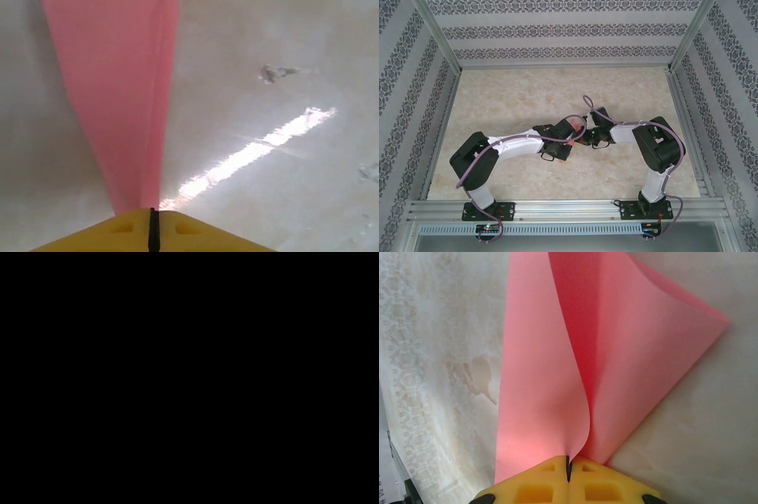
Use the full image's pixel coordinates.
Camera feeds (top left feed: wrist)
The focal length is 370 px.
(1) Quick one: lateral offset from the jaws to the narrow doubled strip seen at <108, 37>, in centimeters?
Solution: 1.5 cm left, roughly.
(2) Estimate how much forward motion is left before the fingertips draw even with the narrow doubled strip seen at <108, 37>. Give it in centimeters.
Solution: Roughly 4.0 cm ahead of the tips.
